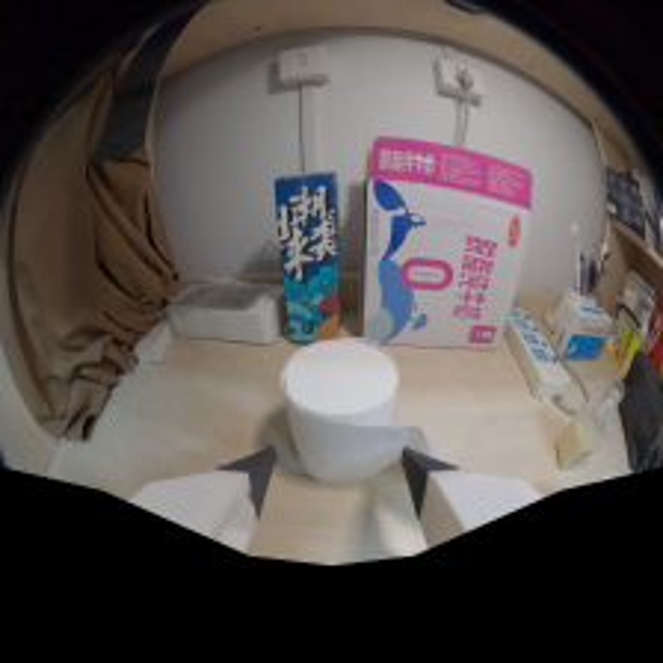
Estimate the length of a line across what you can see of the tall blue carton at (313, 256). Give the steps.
Real size ≈ 6.9 cm
Edge pixels: (284, 258), (340, 256)
Size in pixels = √((340 - 284)² + (258 - 256)²) = 56 px
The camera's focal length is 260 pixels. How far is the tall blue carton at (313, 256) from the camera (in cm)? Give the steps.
Distance = focal length · real size / size in pixels = 260 · 6.9 / 56 = 32.0 cm
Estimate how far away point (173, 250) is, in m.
0.507
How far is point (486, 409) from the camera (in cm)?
26.2
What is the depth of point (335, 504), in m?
0.188
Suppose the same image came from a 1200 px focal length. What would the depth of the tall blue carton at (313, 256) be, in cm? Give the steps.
Distance = focal length · real size / size in pixels = 1200 · 6.9 / 56 = 147.9 cm
